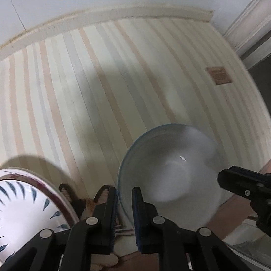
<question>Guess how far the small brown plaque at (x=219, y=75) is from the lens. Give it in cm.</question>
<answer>31.1 cm</answer>
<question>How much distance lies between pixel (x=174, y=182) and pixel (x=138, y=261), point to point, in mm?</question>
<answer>158 mm</answer>
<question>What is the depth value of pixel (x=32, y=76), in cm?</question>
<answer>23.8 cm</answer>
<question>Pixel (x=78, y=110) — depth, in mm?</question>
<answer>235 mm</answer>
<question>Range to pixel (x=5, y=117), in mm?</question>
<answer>210 mm</answer>
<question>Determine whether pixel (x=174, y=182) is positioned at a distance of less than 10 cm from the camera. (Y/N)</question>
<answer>N</answer>
